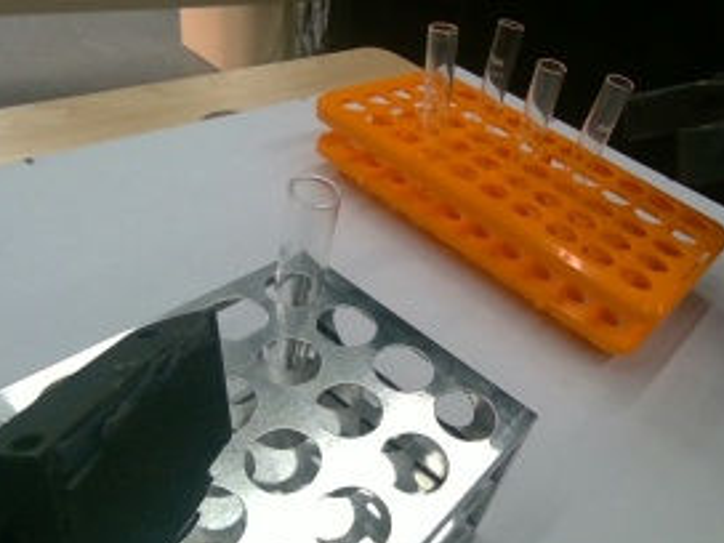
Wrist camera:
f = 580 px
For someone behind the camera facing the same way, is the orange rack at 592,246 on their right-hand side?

yes

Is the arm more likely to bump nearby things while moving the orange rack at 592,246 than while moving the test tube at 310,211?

yes

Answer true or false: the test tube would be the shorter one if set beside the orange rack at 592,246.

true

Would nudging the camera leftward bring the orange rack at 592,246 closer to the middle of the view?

no

